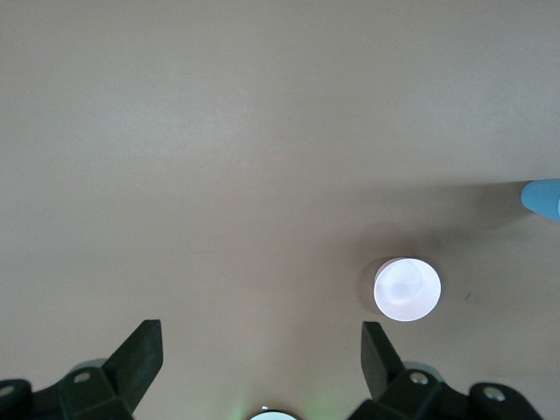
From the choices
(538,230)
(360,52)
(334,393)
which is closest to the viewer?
(360,52)

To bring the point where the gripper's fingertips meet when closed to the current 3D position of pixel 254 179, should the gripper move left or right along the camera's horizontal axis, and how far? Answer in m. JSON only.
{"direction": "left", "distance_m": 0.042}

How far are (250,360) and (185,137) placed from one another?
1.513 ft

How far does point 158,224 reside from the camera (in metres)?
0.649

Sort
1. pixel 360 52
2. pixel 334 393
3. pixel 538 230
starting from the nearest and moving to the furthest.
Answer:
1. pixel 360 52
2. pixel 538 230
3. pixel 334 393

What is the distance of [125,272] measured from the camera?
66.9 cm

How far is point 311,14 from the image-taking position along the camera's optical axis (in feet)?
1.879

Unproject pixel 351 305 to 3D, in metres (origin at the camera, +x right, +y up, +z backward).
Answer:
(0.135, -0.181, -0.665)

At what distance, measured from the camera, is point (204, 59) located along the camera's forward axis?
1.942ft

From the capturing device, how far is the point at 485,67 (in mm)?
578

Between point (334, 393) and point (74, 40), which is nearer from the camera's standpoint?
point (74, 40)

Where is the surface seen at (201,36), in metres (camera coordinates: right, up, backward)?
(-0.141, 0.308, -0.585)

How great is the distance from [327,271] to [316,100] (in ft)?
1.044

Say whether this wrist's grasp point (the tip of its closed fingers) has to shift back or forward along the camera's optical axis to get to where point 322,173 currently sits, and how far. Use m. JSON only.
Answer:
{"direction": "forward", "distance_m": 0.456}

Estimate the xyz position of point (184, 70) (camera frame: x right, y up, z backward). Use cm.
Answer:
(-17.4, 25.3, -59.6)

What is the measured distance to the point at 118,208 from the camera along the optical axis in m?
0.646

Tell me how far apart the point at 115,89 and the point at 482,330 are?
833 millimetres

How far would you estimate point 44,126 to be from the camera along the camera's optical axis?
0.623 metres

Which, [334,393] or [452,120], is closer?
[452,120]

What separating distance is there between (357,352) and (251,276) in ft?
0.869

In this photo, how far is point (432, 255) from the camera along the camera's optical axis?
2.101 ft

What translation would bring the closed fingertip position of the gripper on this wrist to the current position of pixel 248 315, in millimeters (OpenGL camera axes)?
(-57, -141, -512)

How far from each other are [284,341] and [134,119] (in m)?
0.515

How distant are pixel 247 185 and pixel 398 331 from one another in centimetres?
41.4

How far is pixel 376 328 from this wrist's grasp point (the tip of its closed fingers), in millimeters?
57

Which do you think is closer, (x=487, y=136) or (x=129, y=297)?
(x=487, y=136)

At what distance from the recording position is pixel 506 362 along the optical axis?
67.5cm
